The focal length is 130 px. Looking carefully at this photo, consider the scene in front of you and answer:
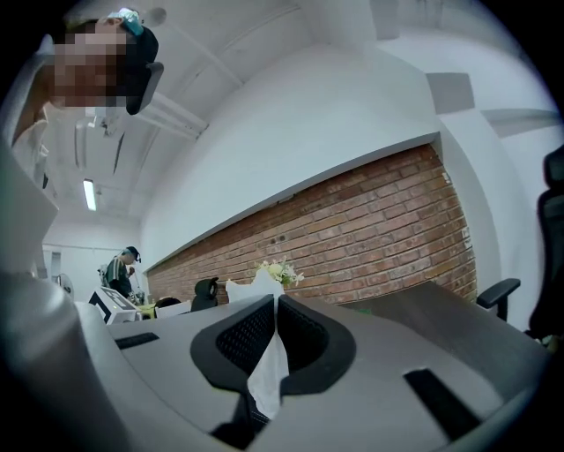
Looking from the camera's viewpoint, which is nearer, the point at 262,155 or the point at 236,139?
the point at 262,155

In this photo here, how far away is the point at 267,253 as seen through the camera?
0.873m

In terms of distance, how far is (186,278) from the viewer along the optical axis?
137.4 centimetres

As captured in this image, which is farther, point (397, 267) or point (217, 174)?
point (217, 174)

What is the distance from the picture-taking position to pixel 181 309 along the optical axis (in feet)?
3.311

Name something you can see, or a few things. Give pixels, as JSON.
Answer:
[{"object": "tissue", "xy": [267, 371]}]

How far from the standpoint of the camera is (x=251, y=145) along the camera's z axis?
0.873m

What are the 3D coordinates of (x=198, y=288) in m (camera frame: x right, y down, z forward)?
(-0.663, 0.490, 0.943)

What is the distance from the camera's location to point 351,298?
1.974 ft

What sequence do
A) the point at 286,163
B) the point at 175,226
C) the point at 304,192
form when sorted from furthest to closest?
the point at 175,226
the point at 304,192
the point at 286,163

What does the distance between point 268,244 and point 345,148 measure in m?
0.717

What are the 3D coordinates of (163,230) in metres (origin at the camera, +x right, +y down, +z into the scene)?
(-1.714, 0.033, 1.600)

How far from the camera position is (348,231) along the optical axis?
65.5 cm

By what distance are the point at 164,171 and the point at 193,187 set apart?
167.0 centimetres

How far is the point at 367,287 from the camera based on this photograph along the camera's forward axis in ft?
1.874

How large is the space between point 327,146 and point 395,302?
0.805m

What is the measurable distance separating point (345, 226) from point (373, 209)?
0.174m

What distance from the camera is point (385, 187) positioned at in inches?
22.64
